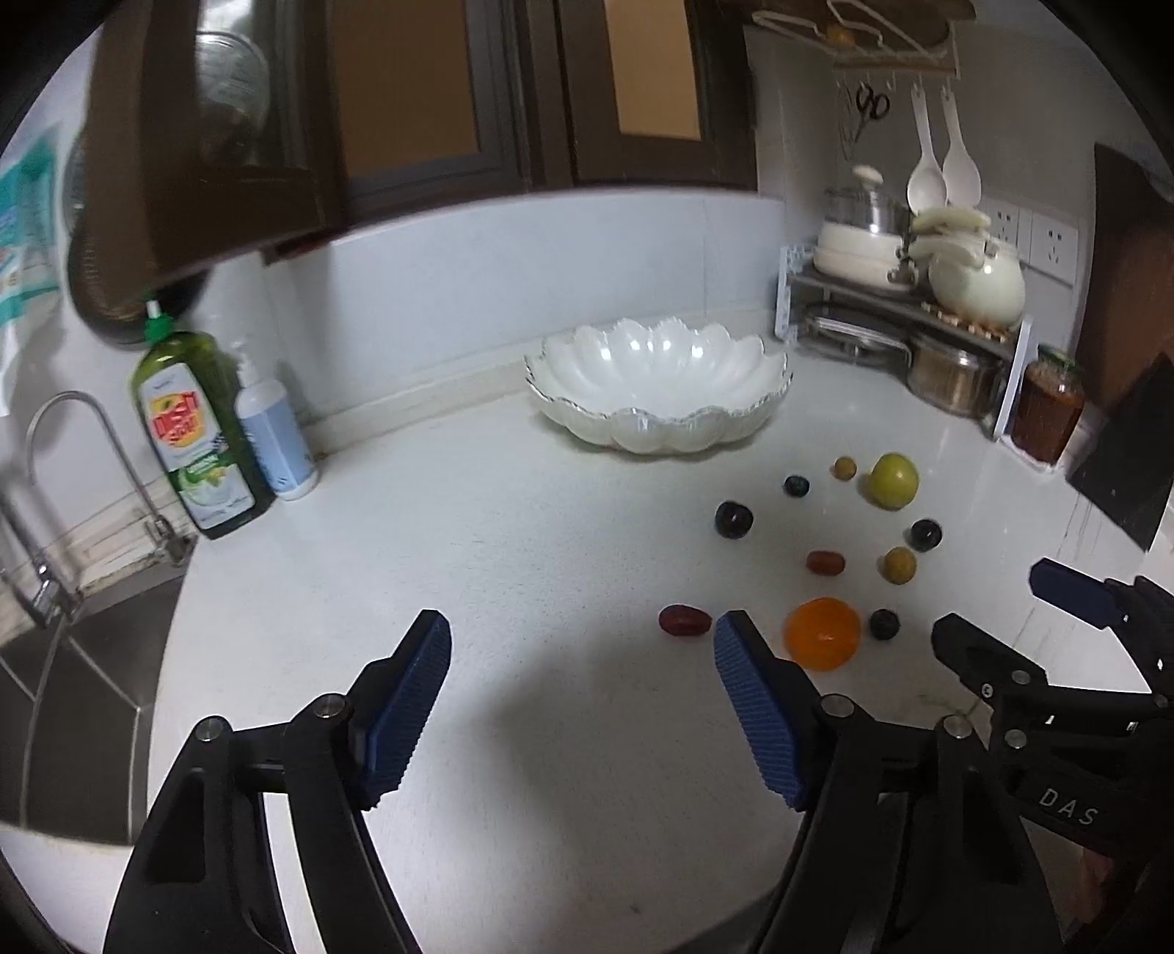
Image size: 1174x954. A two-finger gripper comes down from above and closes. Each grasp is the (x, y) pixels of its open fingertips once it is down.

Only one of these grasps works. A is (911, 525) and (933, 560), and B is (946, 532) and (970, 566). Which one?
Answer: A

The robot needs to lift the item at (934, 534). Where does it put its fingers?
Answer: [[899, 523], [944, 564]]

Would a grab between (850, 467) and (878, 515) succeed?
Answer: No

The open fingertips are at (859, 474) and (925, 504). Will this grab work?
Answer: Yes

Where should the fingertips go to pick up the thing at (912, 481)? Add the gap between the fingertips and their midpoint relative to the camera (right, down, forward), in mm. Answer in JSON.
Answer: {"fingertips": [[855, 497], [924, 485]], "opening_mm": 89, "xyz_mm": [271, -6, 329]}

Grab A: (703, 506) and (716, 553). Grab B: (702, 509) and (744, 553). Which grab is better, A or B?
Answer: B

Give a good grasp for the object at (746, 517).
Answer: [[704, 520], [762, 536]]

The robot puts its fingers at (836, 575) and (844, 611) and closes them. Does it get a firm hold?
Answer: No

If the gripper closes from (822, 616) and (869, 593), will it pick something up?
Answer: No

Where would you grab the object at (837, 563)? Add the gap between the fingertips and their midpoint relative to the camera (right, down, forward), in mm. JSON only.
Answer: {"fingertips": [[803, 547], [820, 591]], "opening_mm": 44, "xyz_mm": [164, 51, 292]}

